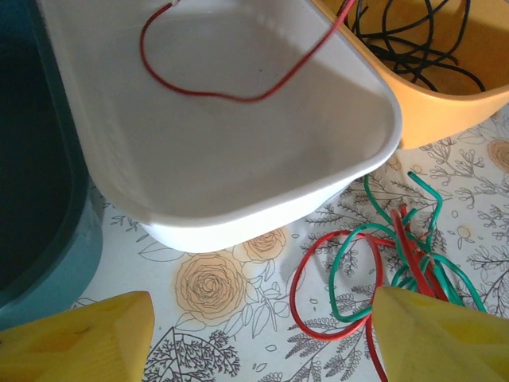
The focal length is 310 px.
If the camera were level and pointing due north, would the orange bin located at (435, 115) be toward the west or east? east
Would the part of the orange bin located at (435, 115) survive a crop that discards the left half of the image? yes
